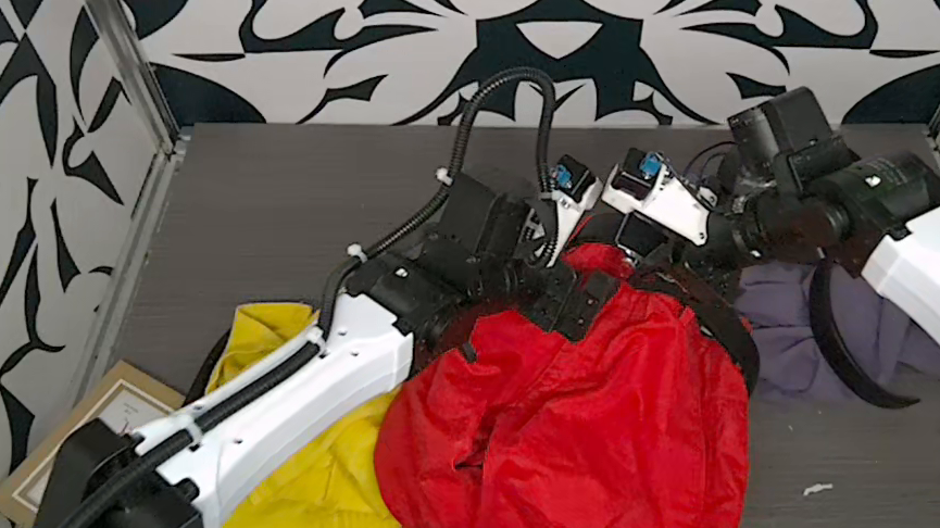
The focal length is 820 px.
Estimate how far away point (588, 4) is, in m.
1.111
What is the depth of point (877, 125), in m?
1.258
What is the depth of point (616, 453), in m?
0.736
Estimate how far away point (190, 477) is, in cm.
44.4
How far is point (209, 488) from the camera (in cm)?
44.3
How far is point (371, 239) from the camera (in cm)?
63.2
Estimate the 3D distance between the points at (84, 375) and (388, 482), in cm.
49.0
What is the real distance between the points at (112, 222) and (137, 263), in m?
0.082
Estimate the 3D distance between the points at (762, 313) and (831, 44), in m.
0.439
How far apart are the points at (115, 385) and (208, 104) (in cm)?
45.6
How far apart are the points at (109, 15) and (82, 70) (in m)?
0.083
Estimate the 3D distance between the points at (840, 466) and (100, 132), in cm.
102.4
